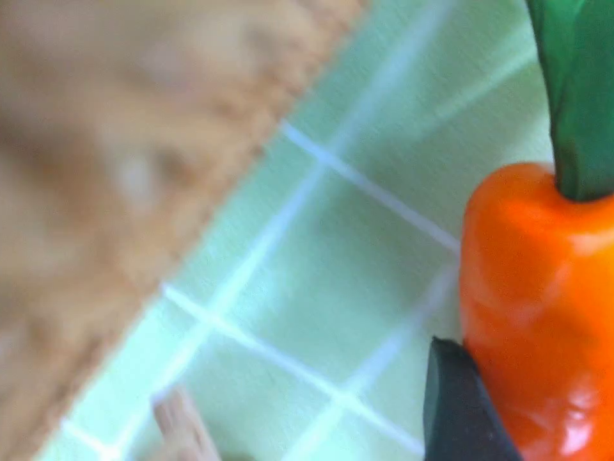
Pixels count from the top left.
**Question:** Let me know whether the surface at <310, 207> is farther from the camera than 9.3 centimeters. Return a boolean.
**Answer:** true

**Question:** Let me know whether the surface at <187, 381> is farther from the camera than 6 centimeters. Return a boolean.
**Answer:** true

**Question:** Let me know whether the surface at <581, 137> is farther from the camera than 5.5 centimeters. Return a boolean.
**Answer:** true

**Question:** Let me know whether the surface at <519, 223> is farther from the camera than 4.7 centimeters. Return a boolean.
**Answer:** true

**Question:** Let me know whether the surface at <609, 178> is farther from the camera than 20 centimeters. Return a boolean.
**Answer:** false

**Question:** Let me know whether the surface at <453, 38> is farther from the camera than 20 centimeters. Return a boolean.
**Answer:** false

